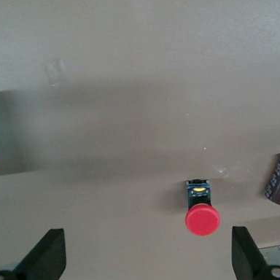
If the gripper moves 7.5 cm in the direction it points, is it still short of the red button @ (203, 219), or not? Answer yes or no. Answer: Yes
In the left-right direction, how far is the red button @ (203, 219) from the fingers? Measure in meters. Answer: Right: 0.049 m
